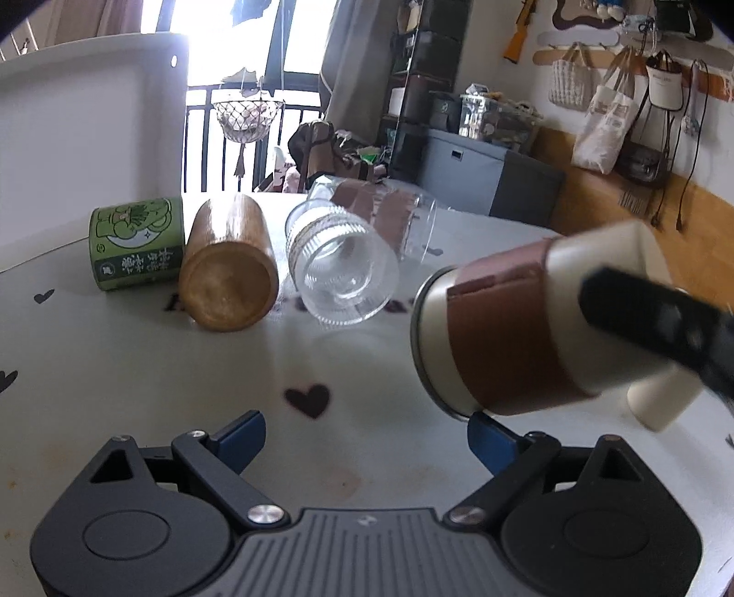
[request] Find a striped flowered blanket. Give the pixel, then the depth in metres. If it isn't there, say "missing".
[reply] missing
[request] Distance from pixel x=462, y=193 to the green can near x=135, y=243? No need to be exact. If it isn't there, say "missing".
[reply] 1.48 m
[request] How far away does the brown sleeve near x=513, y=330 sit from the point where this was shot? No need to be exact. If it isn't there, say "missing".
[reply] 0.11 m
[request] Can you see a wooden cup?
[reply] Yes
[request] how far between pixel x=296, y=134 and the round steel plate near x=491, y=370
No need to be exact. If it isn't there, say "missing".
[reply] missing
